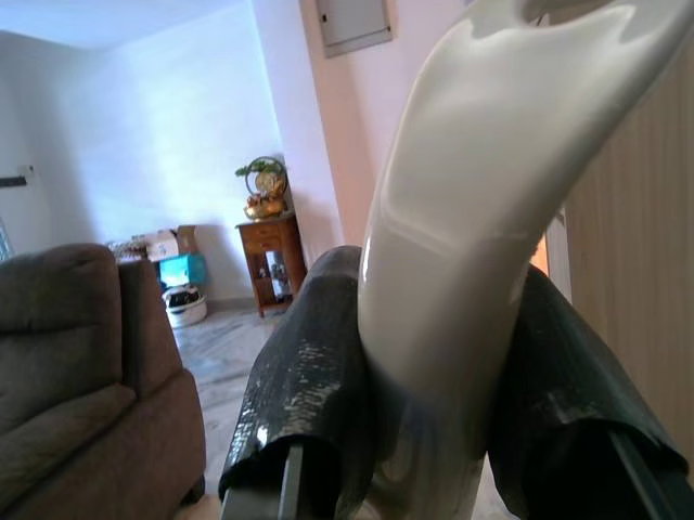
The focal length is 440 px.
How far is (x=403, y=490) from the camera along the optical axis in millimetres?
71

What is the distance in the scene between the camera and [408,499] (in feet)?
0.237

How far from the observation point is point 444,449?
6.6cm

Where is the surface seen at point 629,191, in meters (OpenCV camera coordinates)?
(0.543, -0.121, 0.848)

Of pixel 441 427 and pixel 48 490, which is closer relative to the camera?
pixel 441 427

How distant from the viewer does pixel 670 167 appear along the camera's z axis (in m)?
0.820

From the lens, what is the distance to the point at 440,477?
0.069 m

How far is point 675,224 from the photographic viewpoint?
0.837 m

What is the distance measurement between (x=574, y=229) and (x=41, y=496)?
123.8 centimetres

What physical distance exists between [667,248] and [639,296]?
10.6 cm

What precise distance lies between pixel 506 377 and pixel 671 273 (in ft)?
3.288

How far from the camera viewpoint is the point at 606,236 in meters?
0.878

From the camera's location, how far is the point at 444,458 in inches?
2.63

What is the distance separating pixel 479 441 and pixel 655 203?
96.6 centimetres

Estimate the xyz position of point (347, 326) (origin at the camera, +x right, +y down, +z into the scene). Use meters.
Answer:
(0.000, 0.010, 0.062)

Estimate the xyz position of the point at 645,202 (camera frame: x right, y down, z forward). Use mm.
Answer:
(572, -100, 844)

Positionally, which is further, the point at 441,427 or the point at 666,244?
the point at 666,244

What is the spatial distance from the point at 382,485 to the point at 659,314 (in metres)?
1.023

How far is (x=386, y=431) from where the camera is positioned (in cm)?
6.6

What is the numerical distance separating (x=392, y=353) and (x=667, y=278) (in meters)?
1.014
